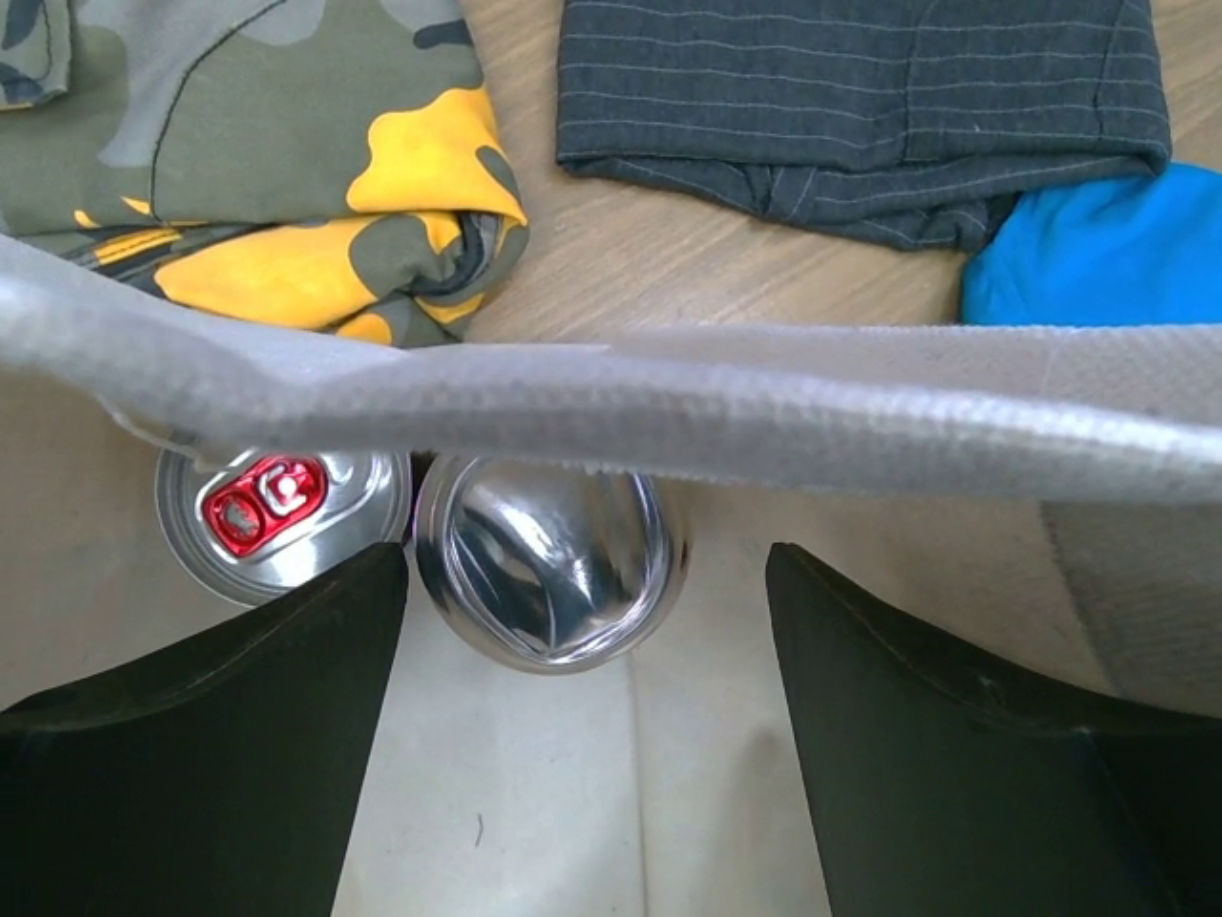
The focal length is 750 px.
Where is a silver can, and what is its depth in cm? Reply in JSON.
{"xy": [256, 526], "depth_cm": 15.2}
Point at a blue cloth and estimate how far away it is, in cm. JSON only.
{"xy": [1114, 253], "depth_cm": 29.6}
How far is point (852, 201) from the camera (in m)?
0.300
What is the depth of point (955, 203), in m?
0.302
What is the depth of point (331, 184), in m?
0.256
